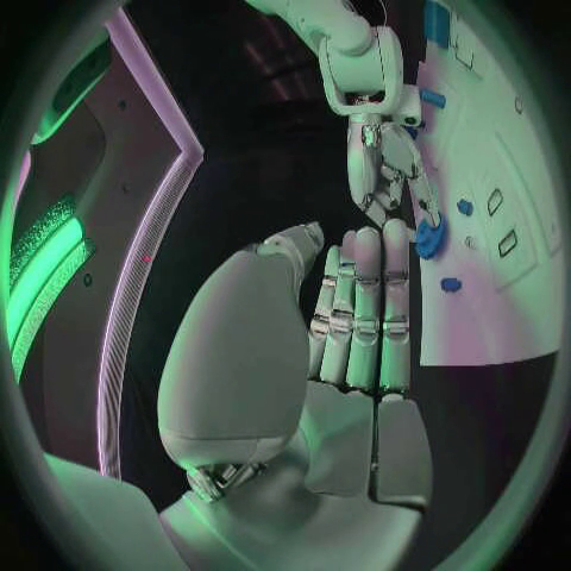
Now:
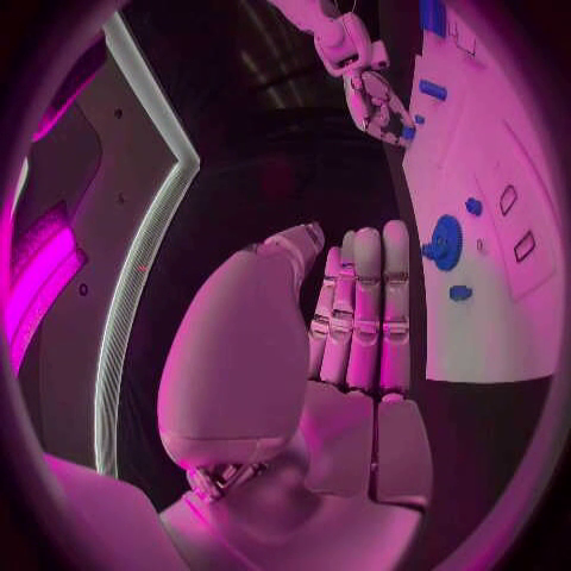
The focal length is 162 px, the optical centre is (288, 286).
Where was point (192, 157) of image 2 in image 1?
[195, 148]
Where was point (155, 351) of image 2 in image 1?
[158, 339]
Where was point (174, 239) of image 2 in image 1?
[177, 229]
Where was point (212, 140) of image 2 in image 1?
[215, 132]
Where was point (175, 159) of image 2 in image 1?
[178, 150]
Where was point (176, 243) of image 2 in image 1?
[180, 233]
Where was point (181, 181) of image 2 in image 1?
[185, 172]
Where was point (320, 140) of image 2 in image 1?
[324, 134]
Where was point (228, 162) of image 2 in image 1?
[232, 153]
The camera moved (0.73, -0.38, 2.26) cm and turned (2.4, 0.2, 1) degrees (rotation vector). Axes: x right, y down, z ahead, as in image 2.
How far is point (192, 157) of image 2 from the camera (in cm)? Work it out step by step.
Match in image 1: (195, 148)
Lens distortion: too large to triangulate
Depth by eye: about 121.3 cm
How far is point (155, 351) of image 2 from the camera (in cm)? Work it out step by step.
Match in image 1: (158, 339)
Lens distortion: too large to triangulate
Depth by eye: about 76.8 cm
